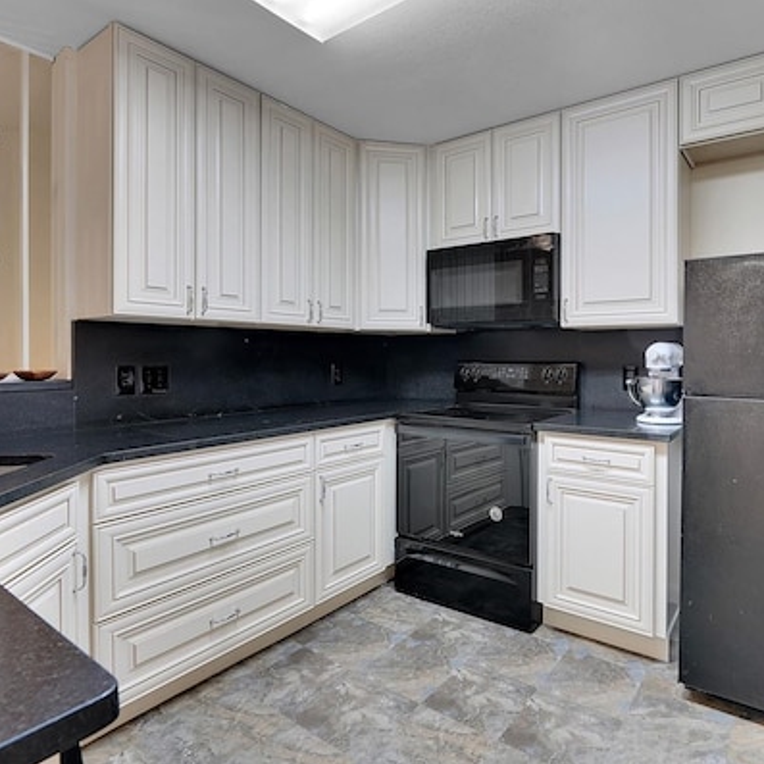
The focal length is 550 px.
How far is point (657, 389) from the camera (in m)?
2.23
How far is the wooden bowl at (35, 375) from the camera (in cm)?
192.9
